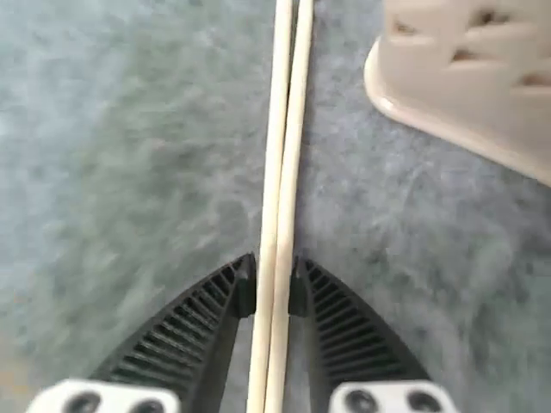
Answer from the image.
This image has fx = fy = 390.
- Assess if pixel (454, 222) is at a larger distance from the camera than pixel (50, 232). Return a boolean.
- false
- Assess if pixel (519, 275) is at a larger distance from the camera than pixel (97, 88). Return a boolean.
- false
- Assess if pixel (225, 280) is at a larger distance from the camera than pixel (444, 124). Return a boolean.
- false
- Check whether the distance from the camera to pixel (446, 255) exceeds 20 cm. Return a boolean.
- false
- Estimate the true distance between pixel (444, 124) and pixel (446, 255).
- 4.6 cm
